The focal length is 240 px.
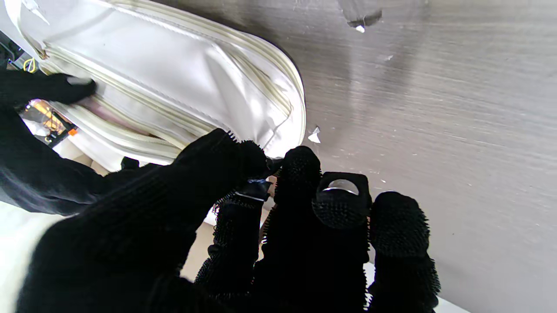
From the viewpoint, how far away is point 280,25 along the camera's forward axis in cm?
14.8

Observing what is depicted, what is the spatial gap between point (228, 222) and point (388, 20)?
4.86 inches

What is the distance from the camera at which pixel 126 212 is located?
0.199 feet

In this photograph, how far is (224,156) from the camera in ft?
0.286

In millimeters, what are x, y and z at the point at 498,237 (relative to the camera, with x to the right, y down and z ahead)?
(191, 60, 198)

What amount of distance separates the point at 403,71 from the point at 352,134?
7.2 centimetres

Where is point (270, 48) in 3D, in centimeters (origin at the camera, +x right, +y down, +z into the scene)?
(-0.2, -8.0, 16.1)

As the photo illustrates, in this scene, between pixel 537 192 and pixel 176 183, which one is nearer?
pixel 176 183

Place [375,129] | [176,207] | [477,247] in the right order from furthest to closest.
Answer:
1. [477,247]
2. [375,129]
3. [176,207]

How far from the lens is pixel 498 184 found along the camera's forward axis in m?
0.154

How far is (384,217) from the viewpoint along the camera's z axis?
0.293 ft

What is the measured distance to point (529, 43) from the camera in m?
0.091

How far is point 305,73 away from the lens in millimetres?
169

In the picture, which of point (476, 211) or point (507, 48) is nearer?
point (507, 48)

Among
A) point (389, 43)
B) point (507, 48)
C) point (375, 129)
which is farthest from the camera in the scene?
point (375, 129)

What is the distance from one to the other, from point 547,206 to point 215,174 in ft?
0.670

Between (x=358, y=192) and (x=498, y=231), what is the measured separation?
0.189m

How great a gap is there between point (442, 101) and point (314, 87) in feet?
0.263

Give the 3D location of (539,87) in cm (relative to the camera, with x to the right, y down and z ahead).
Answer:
(11.5, -3.4, 10.0)

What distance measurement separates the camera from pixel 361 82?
0.491 feet

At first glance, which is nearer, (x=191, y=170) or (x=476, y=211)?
(x=191, y=170)

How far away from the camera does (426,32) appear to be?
108mm

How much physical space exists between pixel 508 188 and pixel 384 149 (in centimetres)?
7.9
